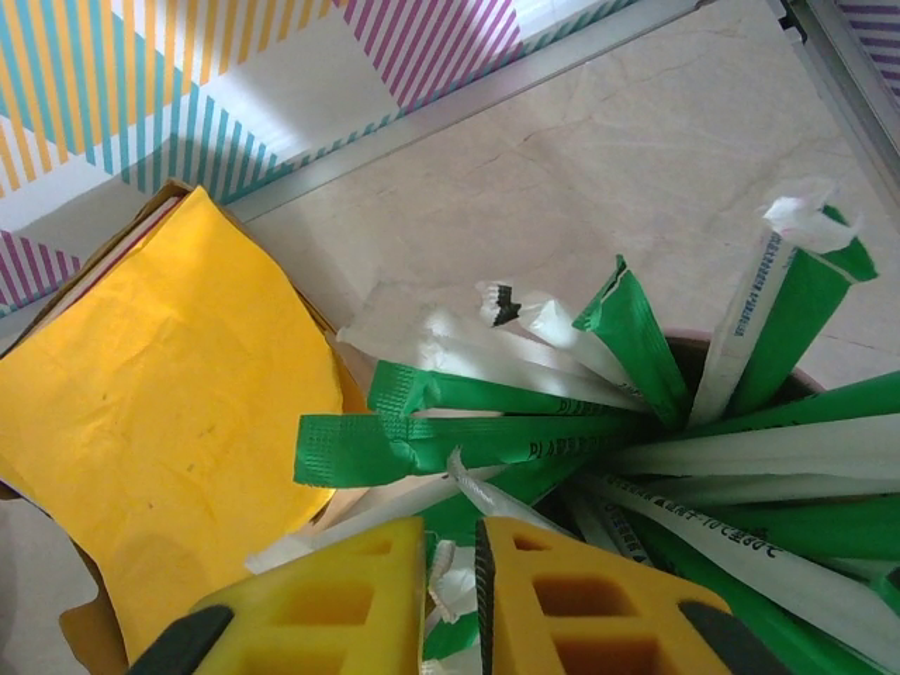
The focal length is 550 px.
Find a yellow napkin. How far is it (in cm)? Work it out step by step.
Pixel: (151, 408)
Opposite edges: (60, 522), (304, 308)
Apparent span = √((304 − 60)² + (522 − 308)²) = 325 px
Physical span ≈ 19.6 cm
Depth = focal length × physical span / apparent span = 550 × 19.6 / 325 = 33.2 cm
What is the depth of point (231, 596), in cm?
6.5
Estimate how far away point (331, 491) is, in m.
0.258
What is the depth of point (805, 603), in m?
0.108
